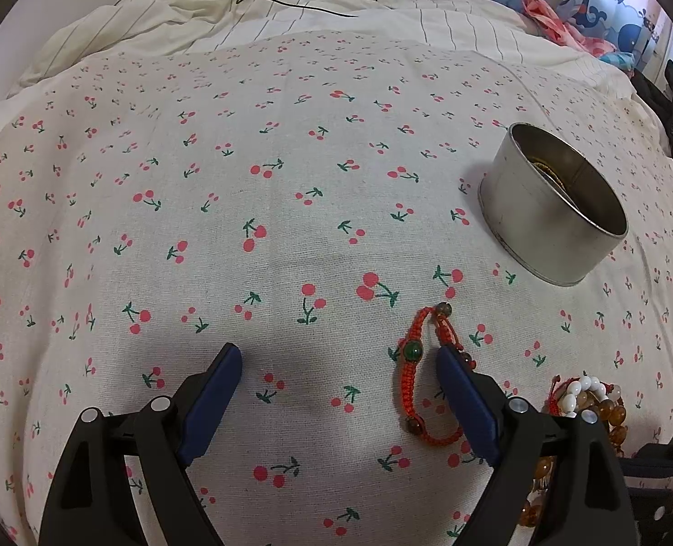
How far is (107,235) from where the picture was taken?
129 millimetres

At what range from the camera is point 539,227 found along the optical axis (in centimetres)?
11.4

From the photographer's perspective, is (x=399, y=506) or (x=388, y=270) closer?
(x=399, y=506)

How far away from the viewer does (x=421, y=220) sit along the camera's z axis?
0.139m

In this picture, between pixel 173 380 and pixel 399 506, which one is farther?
pixel 173 380

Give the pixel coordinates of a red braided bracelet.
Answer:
(410, 372)

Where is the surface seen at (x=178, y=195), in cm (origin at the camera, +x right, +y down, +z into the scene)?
(-9.4, -4.6, 14.3)

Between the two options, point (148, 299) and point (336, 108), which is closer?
point (148, 299)

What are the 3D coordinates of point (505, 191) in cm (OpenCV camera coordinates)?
(9.2, -4.4, 12.7)

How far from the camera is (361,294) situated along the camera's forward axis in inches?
4.78

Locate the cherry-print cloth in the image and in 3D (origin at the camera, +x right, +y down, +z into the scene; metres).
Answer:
[203, 204], at (-0.075, -0.038, 0.141)

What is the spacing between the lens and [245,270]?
128 millimetres

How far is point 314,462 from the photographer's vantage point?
92 millimetres

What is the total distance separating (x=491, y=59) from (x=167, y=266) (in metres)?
0.483

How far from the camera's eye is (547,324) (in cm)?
11.4

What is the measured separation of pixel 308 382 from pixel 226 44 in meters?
0.485

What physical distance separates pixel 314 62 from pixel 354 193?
206mm

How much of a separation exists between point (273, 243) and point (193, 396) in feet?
0.264

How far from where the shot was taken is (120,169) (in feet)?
0.510
